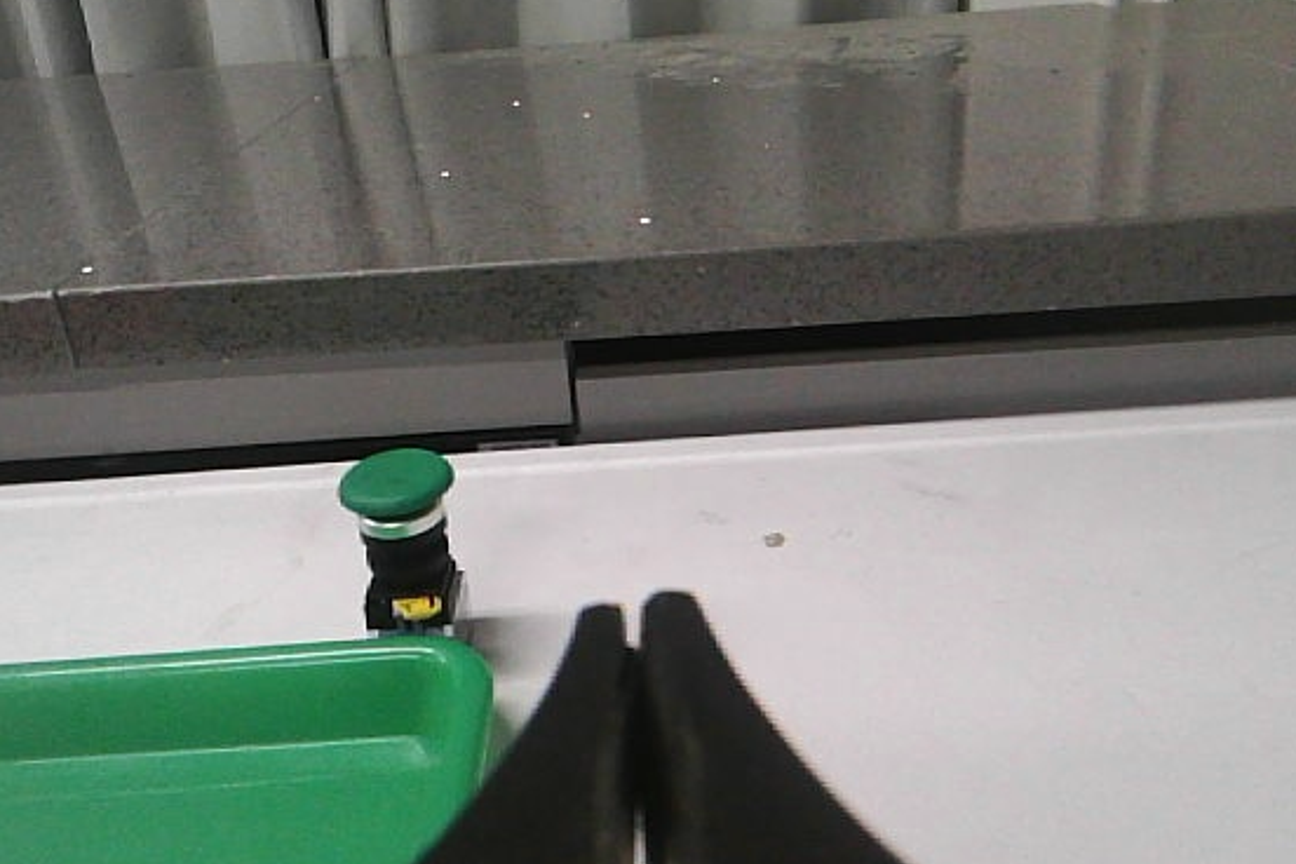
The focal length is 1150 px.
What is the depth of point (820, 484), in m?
0.518
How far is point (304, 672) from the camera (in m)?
0.386
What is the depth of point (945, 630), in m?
0.421
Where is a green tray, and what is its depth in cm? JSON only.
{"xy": [214, 801], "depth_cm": 36.9}
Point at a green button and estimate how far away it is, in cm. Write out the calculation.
Location: (390, 484)
Edges: (341, 484), (449, 484)
Span in pixels = 449 − 341 = 108 px
Physical span ≈ 3.6 cm
Depth = focal length × physical span ÷ span in pixels = 1150 × 3.6 ÷ 108 = 38.3 cm
